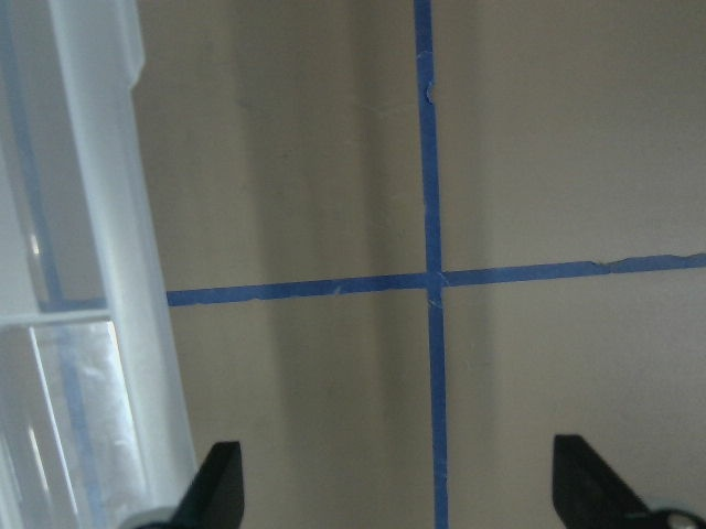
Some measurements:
Operator: The spot at (511, 86) is how far from the spot at (306, 81) in centimeters?
Robot: 12.0 cm
Operator: Checking: how far is the spot at (598, 440) from my camera right now in centimeters?
Robot: 35.4 cm
Operator: Which is farther out, the spot at (590, 486) or the spot at (511, 86)?
Robot: The spot at (511, 86)
Operator: ok so the spot at (678, 72) and the spot at (551, 470), which one is further away from the camera in this shot
Robot: The spot at (551, 470)
Operator: Please verify whether the lens is less than 16 cm from the spot at (317, 243). True or false?
Robot: False
Operator: The spot at (598, 440) is how far from the spot at (678, 72) in centimeters?
Robot: 24.3 cm
